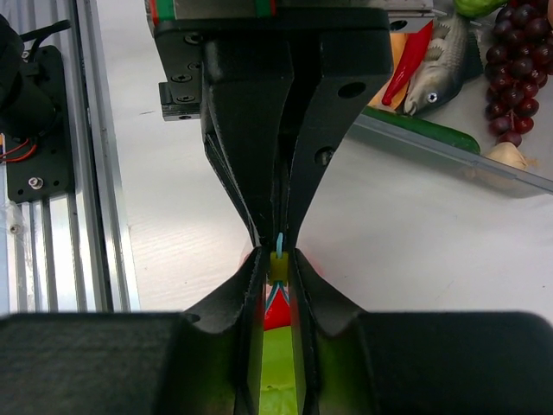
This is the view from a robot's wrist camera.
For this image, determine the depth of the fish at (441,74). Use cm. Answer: The fish at (441,74) sits about 36.2 centimetres away.
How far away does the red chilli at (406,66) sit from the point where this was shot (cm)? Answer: Somewhere near 35.9 centimetres.
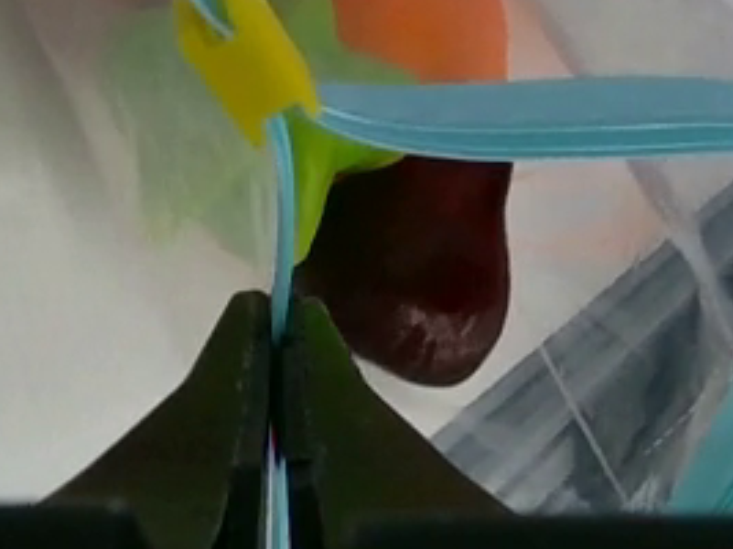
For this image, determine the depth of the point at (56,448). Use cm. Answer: The point at (56,448) sits about 29.0 centimetres away.
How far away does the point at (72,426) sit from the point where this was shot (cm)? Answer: Somewhere near 29.1 centimetres.
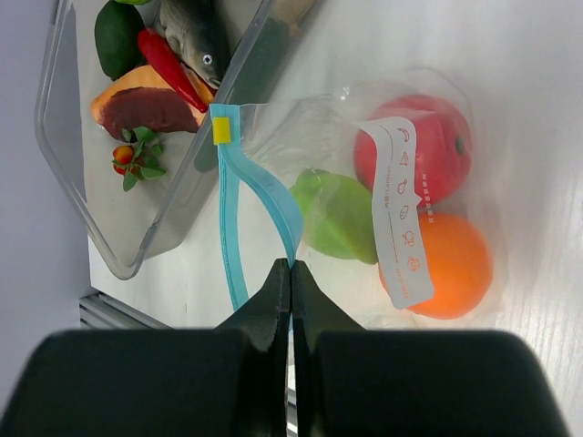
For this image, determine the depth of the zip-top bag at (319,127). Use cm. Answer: The zip-top bag at (319,127) sits about 33.6 centimetres away.
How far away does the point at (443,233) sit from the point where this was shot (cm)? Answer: Somewhere near 24.2 centimetres.
